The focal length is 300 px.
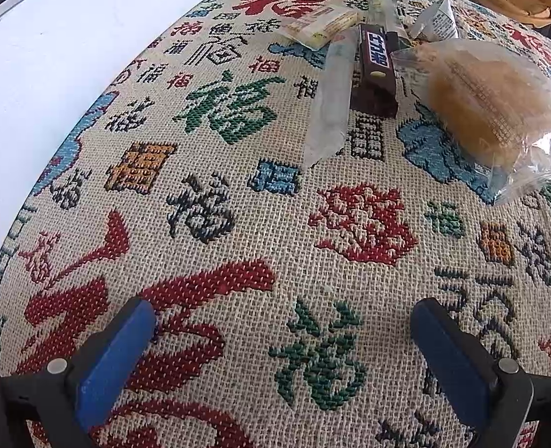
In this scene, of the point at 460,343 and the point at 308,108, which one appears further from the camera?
the point at 308,108

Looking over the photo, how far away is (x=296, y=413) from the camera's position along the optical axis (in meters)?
0.093

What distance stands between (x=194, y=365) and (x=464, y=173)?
0.540 feet

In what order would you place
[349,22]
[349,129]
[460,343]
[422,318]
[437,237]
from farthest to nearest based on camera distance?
[349,22]
[349,129]
[437,237]
[422,318]
[460,343]

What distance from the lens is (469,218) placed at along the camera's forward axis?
131mm

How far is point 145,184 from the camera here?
14.5 centimetres

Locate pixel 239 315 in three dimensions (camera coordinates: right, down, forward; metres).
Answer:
(-0.014, 0.035, 0.112)

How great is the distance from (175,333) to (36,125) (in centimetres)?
15.0

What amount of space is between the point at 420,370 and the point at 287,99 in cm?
16.1

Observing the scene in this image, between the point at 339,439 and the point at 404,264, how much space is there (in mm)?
76

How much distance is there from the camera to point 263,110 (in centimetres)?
17.0

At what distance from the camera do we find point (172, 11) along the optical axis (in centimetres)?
23.8

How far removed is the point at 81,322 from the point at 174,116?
0.128 m

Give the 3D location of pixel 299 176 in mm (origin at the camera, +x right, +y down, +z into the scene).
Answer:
(12, -23, 146)

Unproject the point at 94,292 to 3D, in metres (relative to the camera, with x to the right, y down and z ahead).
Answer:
(-0.081, 0.031, 0.115)

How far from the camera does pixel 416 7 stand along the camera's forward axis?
0.292 metres

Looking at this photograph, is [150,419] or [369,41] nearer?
[150,419]

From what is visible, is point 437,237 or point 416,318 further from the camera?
point 437,237

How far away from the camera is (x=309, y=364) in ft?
0.334

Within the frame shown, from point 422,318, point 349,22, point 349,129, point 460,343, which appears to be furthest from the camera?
point 349,22

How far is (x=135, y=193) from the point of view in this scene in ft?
0.465

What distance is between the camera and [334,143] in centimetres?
13.7
